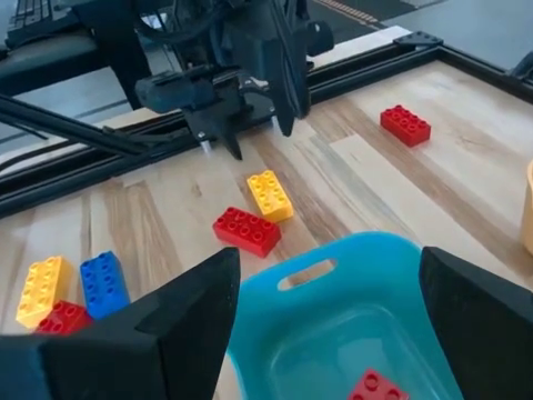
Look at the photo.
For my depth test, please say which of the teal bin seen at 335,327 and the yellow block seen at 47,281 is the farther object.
yellow block
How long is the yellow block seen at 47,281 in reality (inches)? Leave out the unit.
2.8
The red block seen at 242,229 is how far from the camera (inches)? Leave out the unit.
14.2
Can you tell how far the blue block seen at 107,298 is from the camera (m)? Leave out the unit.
0.321
